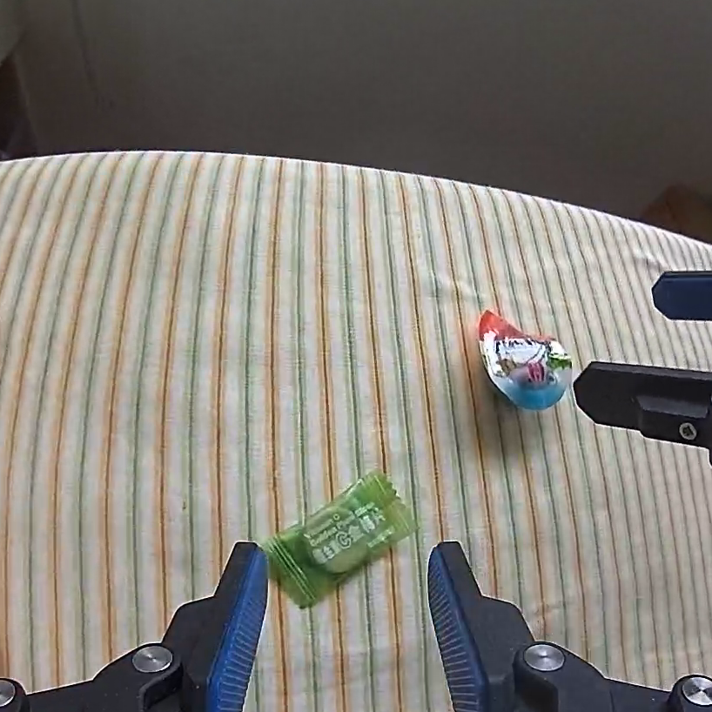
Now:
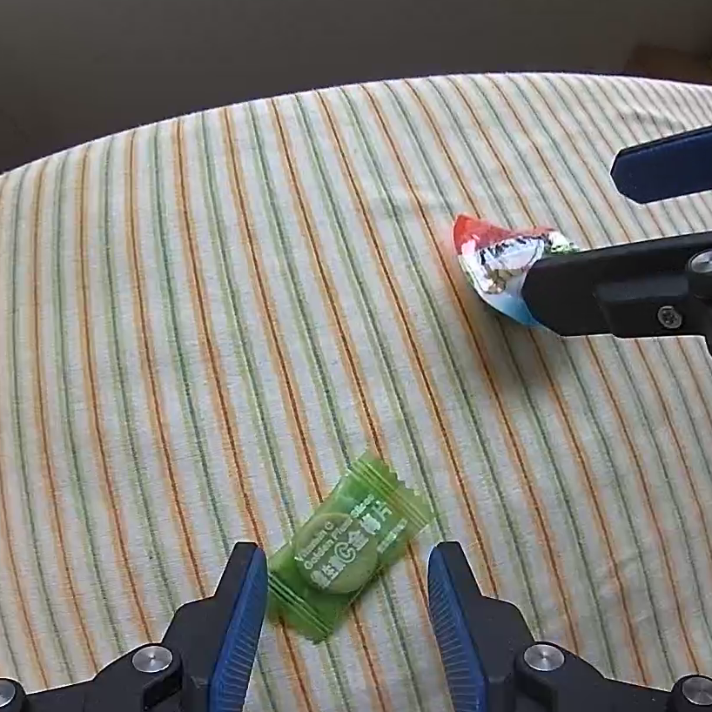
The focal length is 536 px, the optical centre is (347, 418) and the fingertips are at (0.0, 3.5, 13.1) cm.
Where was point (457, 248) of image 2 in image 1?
[480, 335]
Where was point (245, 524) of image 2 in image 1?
[269, 501]
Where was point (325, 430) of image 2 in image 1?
[348, 445]
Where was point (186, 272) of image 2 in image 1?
[265, 291]
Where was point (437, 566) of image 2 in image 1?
[436, 562]
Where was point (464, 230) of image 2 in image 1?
[488, 322]
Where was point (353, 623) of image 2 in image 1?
[334, 598]
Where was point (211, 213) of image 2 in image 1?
[295, 250]
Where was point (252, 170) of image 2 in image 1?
[335, 225]
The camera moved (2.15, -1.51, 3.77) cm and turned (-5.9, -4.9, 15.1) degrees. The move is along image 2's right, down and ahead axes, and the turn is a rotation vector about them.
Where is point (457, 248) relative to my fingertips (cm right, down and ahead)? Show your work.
In image 1: (480, 335)
Lens distortion: small
With the camera's turn undone = (480, 335) rotated by (5.9, 4.9, -15.1) degrees = (498, 235)
Shift in x = 498 - 457 = 41 px
Pixels from centre = 498 - 347 = 151 px
Depth = (focal length · move right - pixels from centre · move ahead) / shift = (536 · 2.15 - 151 · 3.77) / 41 = (1152.4 - 569.27) / 41 = 583.13 / 41 = 14.2 cm
Right of the camera ≈ 3.1 cm
Down from the camera ≈ -4.7 cm
Offset = (right, down, depth) - fingertips = (3.1, -4.7, 14.2) - (0.0, 3.5, 13.1) = (3.1, -8.2, 1.1) cm
Would closing now pinch that exact spot? no
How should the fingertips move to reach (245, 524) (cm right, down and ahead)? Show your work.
In image 1: (269, 501)
Lens distortion: small
With the camera's turn undone = (269, 501) rotated by (5.9, 4.9, -15.1) degrees = (332, 456)
Shift in x = 332 - 245 = 87 px
Pixels from centre = 332 - 347 = -15 px
Depth = (focal length · move right - pixels from centre · move ahead) / shift = (536 · 2.15 - (-15) · 3.77) / 87 = (1152.4 - (-56.55)) / 87 = 1208.95 / 87 = 13.9 cm
Right of the camera = (x - centre x) · depth / focal length = (245 - 347) · 13.9 / 536 = -2.6 cm
Down from the camera = (y - centre y) · depth / focal length = (524 - 418) · 13.9 / 536 = 2.7 cm
Offset = (right, down, depth) - fingertips = (-2.6, 2.7, 13.9) - (0.0, 3.5, 13.1) = (-2.6, -0.8, 0.8) cm
Would closing now pinch that exact spot? maybe
